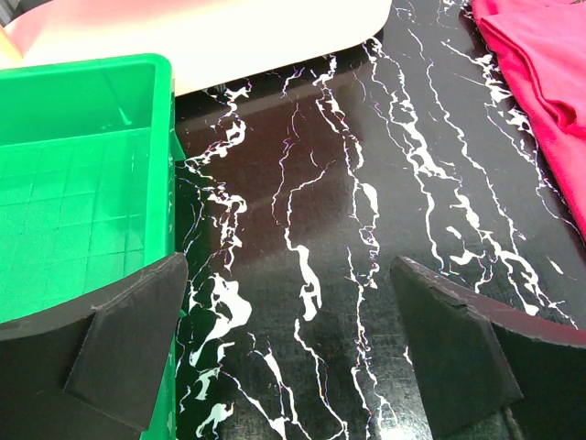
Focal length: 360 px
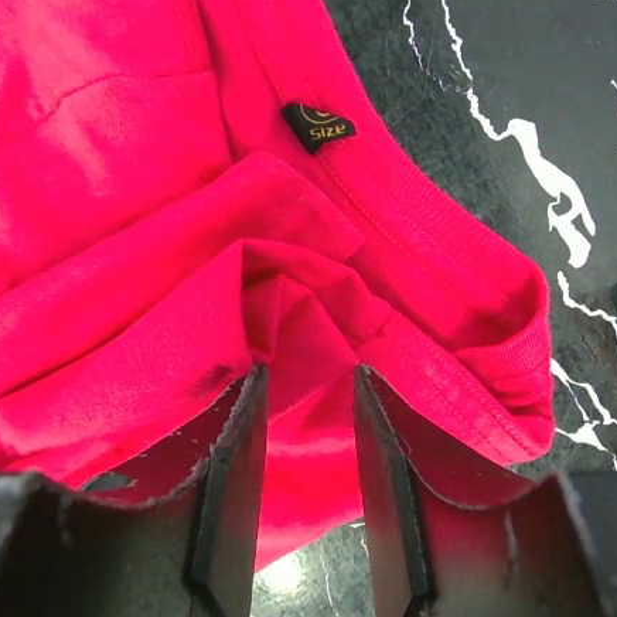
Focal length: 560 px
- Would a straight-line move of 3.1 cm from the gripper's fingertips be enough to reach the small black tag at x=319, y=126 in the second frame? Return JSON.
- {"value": false}
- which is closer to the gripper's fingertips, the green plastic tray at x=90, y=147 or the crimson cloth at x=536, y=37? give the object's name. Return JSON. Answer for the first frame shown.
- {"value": "green plastic tray"}
